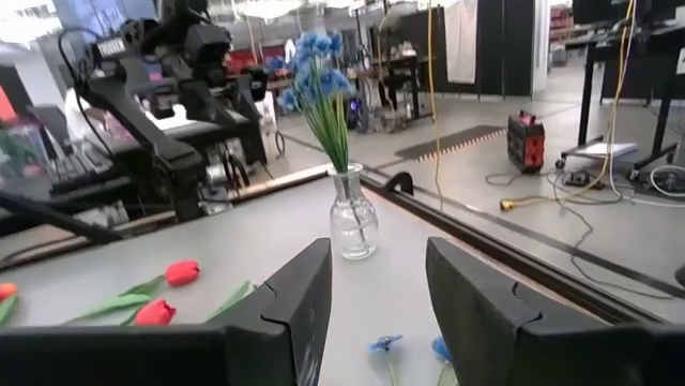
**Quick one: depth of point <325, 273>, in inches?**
3.3

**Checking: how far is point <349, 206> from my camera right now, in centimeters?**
48.9

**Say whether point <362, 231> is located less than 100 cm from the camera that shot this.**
Yes.

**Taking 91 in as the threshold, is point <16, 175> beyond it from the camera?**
No.

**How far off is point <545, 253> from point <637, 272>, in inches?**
16.3

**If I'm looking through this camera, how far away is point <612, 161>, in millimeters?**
2804

